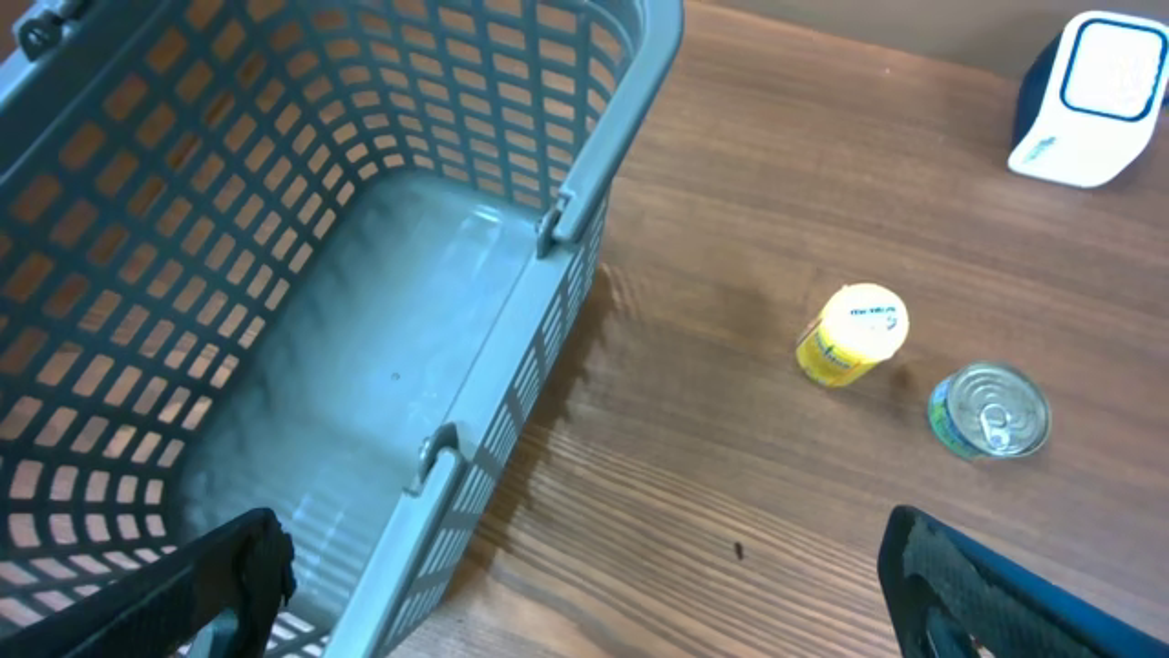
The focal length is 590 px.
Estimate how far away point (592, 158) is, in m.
0.246
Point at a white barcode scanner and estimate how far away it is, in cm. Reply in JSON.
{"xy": [1093, 83], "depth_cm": 50.7}
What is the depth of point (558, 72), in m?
0.369
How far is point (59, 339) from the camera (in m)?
0.338
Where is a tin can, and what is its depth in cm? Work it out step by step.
Pixel: (989, 403)
Opposite edges: (989, 362), (989, 457)
Span in pixels = 457 - 362 = 95 px
Actual span ~ 7.4 cm
Distance from the camera = focal length * actual span / span in pixels = 590 * 7.4 / 95 = 46.0 cm
